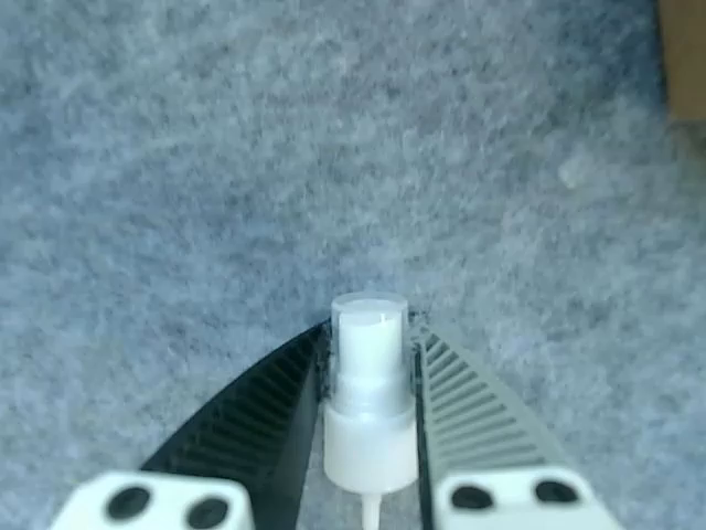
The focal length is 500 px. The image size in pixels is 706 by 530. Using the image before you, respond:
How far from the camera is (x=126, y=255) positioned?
0.12m

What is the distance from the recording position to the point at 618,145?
108 millimetres

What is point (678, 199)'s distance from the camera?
0.11 m

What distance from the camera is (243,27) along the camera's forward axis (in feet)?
0.35

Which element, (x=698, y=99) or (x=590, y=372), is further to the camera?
(x=590, y=372)

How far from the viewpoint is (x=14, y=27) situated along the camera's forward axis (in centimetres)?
10.8

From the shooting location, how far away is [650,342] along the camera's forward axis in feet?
0.39

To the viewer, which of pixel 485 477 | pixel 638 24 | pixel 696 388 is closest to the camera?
pixel 485 477

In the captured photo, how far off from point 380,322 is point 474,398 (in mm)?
24

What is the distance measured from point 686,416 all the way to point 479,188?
0.08 metres

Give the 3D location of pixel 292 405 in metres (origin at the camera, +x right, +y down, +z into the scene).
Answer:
(-0.012, 0.029, 0.101)

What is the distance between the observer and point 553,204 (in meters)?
0.11

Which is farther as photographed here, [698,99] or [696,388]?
[696,388]

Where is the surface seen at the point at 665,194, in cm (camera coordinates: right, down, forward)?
(6.9, -1.5, 11.0)

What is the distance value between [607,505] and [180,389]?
11.7 centimetres

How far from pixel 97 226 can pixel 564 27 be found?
11.3 centimetres

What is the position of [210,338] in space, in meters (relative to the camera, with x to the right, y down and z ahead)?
(-0.036, 0.019, 0.126)

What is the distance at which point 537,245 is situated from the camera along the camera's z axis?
11.5 centimetres

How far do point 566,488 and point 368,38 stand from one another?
0.09 m

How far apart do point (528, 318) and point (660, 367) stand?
0.03 metres

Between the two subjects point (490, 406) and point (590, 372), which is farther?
point (590, 372)

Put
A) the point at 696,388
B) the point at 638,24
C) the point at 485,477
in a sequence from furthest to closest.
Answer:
1. the point at 696,388
2. the point at 638,24
3. the point at 485,477

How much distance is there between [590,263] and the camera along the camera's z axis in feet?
0.38
